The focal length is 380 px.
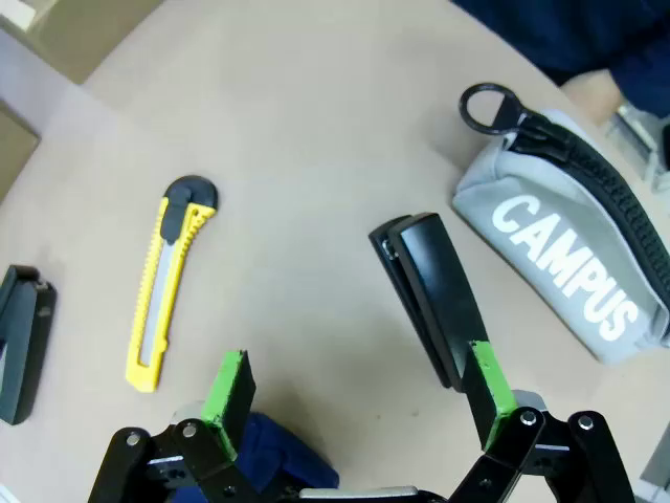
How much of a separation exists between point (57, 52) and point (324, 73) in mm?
204

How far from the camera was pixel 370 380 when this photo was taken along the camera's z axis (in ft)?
0.802

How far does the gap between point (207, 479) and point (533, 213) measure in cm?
23.4

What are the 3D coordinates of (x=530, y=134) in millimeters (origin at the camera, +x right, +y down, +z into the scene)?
(116, -74, 200)

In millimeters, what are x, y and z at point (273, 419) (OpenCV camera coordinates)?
(-40, 105, 234)

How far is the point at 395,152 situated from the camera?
0.856ft

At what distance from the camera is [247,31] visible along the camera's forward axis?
25.8 cm

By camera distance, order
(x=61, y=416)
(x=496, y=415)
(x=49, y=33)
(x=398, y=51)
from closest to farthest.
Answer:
(x=496, y=415)
(x=49, y=33)
(x=61, y=416)
(x=398, y=51)

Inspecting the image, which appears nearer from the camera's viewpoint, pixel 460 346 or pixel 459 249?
pixel 460 346

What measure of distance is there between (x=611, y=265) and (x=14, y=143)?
0.445 m

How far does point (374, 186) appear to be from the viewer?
257 millimetres

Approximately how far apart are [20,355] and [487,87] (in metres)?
0.353

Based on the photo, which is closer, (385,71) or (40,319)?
(40,319)

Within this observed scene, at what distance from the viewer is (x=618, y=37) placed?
267 millimetres

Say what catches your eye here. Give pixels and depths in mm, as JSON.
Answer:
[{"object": "table", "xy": [315, 126], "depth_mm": 256}, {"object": "black stapler", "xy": [428, 288], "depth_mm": 207}]

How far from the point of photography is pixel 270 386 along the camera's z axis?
0.237 m

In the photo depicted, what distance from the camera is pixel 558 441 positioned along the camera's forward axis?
0.268ft

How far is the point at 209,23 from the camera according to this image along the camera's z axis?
0.837 feet
